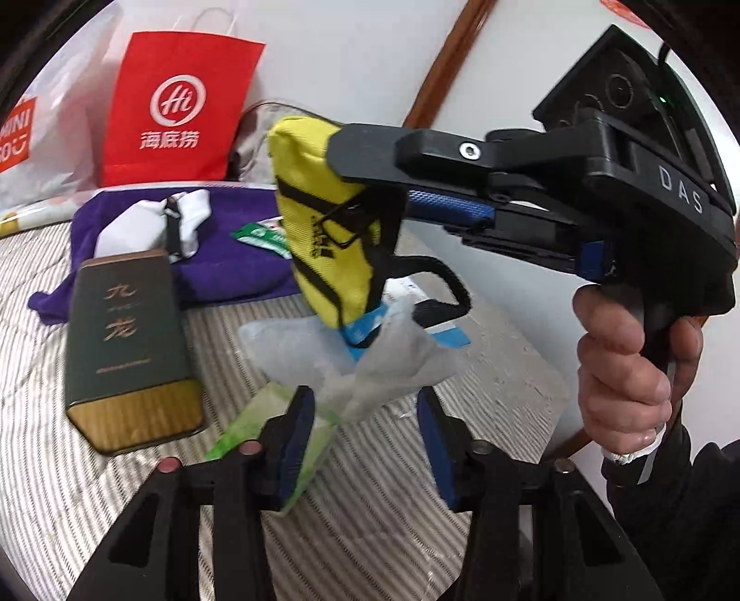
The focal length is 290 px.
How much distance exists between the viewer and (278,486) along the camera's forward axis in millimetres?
66

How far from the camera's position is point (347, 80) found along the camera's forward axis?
1.606ft

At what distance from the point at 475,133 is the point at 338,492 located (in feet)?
2.58

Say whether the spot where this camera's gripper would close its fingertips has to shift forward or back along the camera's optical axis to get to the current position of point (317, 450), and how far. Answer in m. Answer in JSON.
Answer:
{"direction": "forward", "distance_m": 0.025}

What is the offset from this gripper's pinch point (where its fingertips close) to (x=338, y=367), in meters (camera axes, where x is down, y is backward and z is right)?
(0.006, -0.115, -0.023)

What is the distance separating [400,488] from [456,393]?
132mm

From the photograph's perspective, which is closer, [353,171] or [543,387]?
[353,171]

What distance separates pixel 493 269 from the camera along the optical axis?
63.3 cm

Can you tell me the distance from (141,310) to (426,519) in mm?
230

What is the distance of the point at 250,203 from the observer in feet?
1.24

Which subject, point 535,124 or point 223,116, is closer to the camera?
point 223,116

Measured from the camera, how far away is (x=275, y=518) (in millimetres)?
133

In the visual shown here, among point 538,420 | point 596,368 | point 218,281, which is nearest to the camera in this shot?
point 596,368

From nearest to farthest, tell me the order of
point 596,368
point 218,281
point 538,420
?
point 596,368 < point 218,281 < point 538,420

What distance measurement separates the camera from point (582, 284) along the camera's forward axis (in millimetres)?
473

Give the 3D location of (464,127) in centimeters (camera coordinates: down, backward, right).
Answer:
(-51.2, -59.1, 26.3)

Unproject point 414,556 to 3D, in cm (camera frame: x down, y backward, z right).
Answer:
(15.7, -13.9, 3.3)

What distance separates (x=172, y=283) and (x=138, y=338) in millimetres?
54

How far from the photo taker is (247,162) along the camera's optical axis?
42.9 cm

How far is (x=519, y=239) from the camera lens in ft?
0.36

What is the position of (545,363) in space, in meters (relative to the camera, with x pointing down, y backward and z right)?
(0.076, -0.442, 0.329)

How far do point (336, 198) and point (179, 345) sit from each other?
107 millimetres

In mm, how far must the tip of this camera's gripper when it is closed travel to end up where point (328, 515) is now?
90

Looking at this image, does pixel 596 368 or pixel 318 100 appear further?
pixel 318 100

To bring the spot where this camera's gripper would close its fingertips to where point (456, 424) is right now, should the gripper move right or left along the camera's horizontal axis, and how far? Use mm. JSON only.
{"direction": "right", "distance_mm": 33}

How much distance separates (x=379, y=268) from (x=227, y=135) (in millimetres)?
443

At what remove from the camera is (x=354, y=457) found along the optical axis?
0.611 ft
